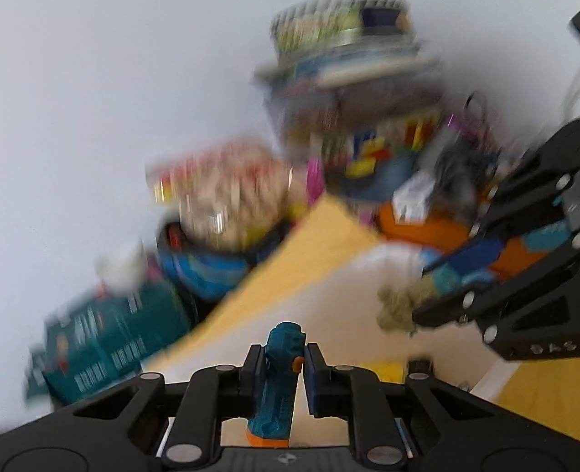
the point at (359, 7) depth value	16.4 inches
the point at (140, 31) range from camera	20.3 inches
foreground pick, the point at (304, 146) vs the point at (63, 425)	The point at (63, 425)
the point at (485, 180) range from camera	16.6 inches
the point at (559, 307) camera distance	4.4 inches
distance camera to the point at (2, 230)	20.0 inches
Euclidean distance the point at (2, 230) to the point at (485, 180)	34.0 inches
